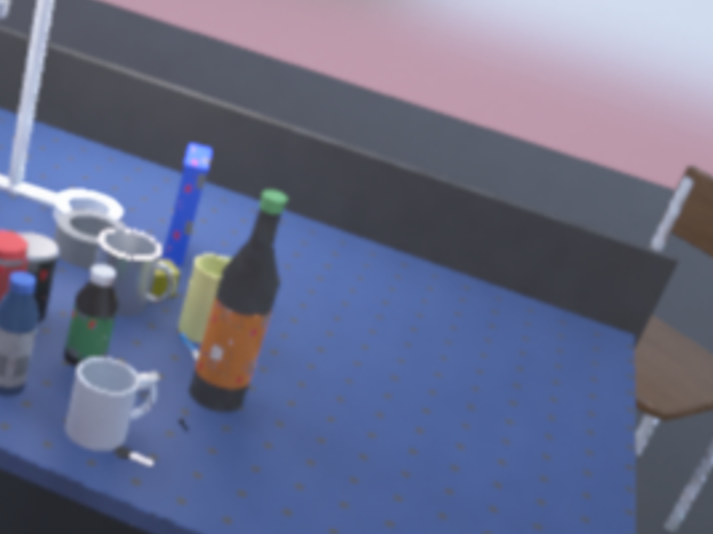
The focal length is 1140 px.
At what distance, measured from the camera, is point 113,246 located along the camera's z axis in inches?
65.90

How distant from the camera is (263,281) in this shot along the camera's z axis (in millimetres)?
1423

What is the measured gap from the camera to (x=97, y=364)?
4.485 ft

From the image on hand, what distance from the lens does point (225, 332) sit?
1.45 metres

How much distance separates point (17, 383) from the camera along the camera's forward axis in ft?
4.52

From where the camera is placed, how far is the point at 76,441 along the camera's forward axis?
4.401 feet

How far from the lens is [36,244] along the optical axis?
1519 mm

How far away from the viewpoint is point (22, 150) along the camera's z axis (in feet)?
6.09

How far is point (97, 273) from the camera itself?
144.2 centimetres
